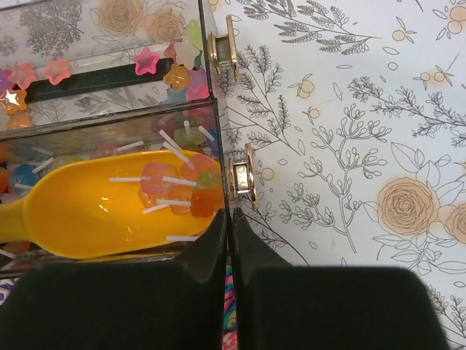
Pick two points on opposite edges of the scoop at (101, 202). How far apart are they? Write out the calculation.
True span ≈ 5.7 cm
Edges: (94, 160), (110, 254)
Apparent span = √((110 − 94)² + (254 − 160)²) = 95 px
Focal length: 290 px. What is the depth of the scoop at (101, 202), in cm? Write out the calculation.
Distance from the camera = focal length × true span / apparent span = 290 × 5.7 / 95 = 17.4 cm
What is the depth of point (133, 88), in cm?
22.2
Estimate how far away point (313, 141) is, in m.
0.204
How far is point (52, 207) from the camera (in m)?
0.166
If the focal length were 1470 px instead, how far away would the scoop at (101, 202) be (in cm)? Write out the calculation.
Distance from the camera = focal length × true span / apparent span = 1470 × 5.7 / 95 = 88.2 cm
